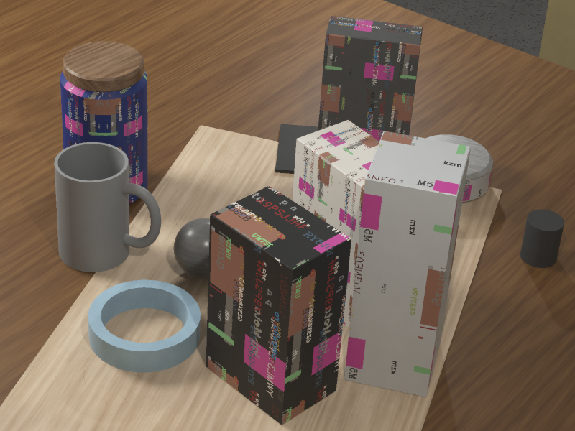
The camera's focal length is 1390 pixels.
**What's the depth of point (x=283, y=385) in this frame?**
about 112.2 cm

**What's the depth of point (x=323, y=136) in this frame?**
about 122.7 cm

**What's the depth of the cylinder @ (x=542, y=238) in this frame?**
about 132.7 cm

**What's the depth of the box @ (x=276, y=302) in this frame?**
about 108.5 cm

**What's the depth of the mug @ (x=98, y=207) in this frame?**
about 125.9 cm

